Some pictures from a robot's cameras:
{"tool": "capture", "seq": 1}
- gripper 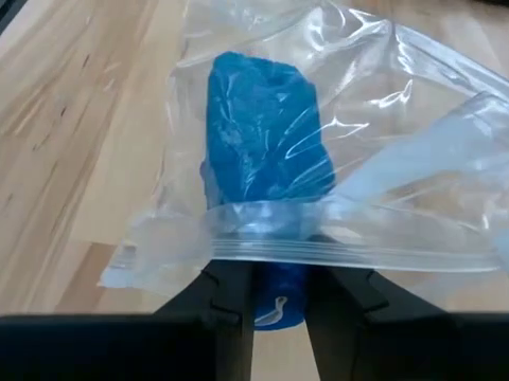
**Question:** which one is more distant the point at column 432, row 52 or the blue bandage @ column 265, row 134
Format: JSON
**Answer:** {"estimate": "point at column 432, row 52"}

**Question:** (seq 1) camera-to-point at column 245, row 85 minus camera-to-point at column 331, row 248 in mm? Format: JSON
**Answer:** {"estimate_mm": 32}

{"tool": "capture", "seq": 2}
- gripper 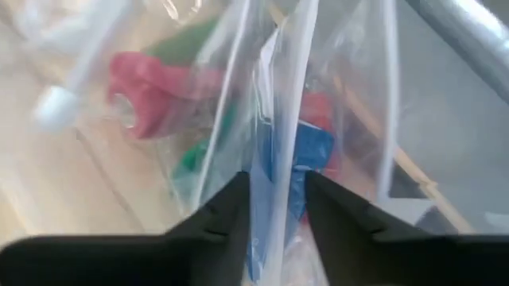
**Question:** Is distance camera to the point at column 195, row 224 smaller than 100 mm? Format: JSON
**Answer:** {"estimate": true}

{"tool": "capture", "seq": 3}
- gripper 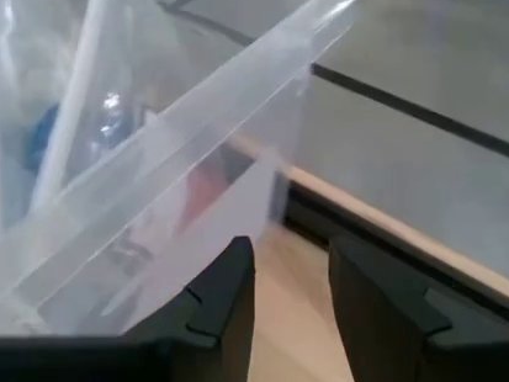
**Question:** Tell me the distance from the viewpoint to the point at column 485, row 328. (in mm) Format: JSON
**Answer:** {"estimate_mm": 61}

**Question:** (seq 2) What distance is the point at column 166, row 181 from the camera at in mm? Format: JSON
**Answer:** {"estimate_mm": 237}

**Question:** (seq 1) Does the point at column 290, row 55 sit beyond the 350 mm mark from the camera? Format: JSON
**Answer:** {"estimate": false}

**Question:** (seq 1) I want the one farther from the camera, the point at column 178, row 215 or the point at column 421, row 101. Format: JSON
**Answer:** {"estimate": "point at column 421, row 101"}

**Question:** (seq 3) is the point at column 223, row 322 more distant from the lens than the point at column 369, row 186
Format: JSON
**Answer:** {"estimate": false}

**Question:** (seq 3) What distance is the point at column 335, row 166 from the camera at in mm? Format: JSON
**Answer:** {"estimate_mm": 1322}

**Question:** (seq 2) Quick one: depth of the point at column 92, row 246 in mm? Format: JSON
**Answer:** {"estimate_mm": 34}

